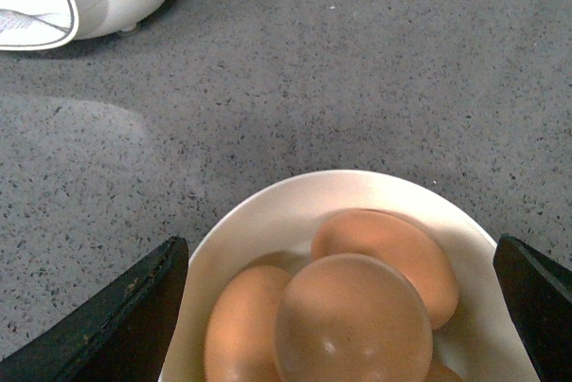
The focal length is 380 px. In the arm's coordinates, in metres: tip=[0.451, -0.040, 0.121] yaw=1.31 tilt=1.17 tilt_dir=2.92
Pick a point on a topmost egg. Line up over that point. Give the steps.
Topmost egg: at (352, 323)
Going straight down, the gripper lands at: (333, 252)
Error right in the image ≈ 0.004 m
Error up in the image ≈ -0.020 m
Image right, in the arm's axes = (cos(yaw), sin(yaw)) = (cos(1.31), sin(1.31)) = (0.258, 0.966)
Image up, in the arm's axes = (-sin(yaw), cos(yaw)) = (-0.966, 0.258)
Move = error right · image right + error up · image up = 0.004 · (0.258, 0.966) + (-0.020) · (-0.966, 0.258) = (0.020, -0.001) m
New position = tip + move = (0.451, -0.040) + (0.020, -0.001) = (0.471, -0.041) m
Distance to move = √(0.020² + (-0.001)²) = 0.02002 m
Already lined up (within 0.02 m)? 0.02002 ≥ 0.02, so no
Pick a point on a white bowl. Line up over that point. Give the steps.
White bowl: at (283, 207)
Going straight down, the gripper lands at: (333, 252)
Error right in the image ≈ -0.018 m
Error up in the image ≈ 0.031 m
Image right, in the arm's axes = (cos(yaw), sin(yaw)) = (cos(1.31), sin(1.31)) = (0.258, 0.966)
Image up, in the arm's axes = (-sin(yaw), cos(yaw)) = (-0.966, 0.258)
Move = error right · image right + error up · image up = -0.018 · (0.258, 0.966) + 0.031 · (-0.966, 0.258) = (-0.035, -0.009) m
New position = tip + move = (0.451, -0.040) + (-0.035, -0.009) = (0.416, -0.049) m
Distance to move = √((-0.035)² + (-0.009)²) = 0.036 m
Already lined up (within 0.02 m)? 0.036 ≥ 0.02, so no
